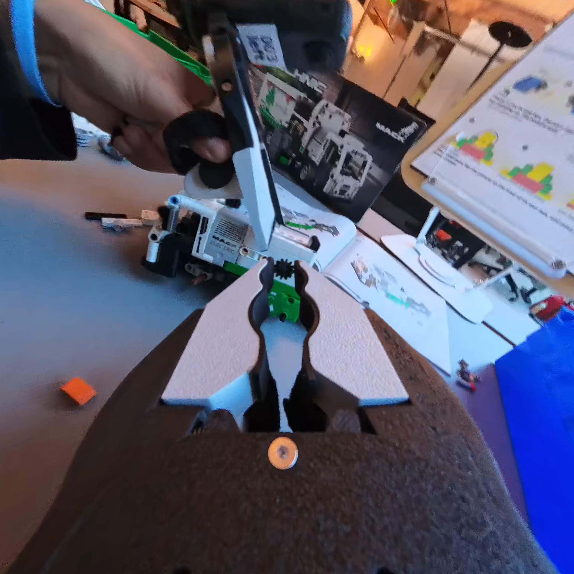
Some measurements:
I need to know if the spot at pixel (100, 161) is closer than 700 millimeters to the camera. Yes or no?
yes
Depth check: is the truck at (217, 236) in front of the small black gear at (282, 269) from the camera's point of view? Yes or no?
no
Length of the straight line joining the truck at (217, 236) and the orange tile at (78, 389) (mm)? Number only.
121
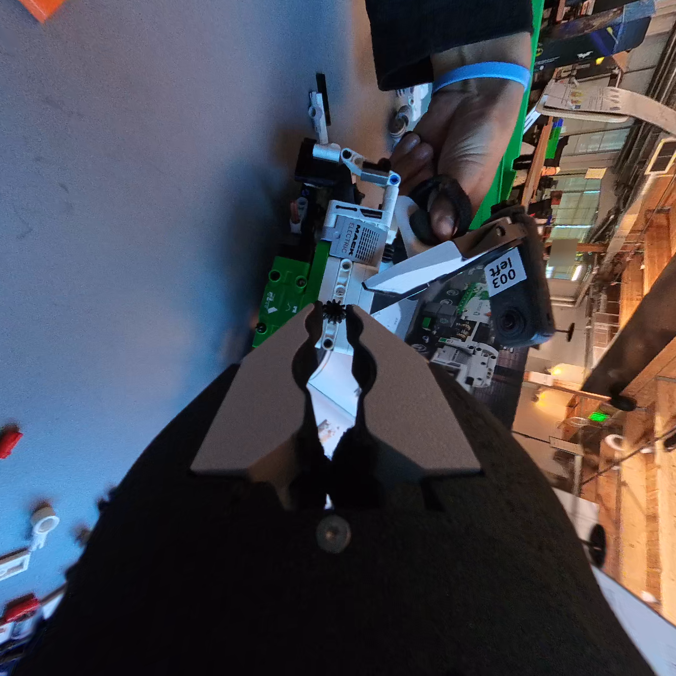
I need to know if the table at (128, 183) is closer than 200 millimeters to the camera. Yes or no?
yes
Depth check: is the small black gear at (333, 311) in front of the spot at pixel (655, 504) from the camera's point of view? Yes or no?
yes
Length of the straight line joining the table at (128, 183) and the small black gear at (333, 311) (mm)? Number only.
113
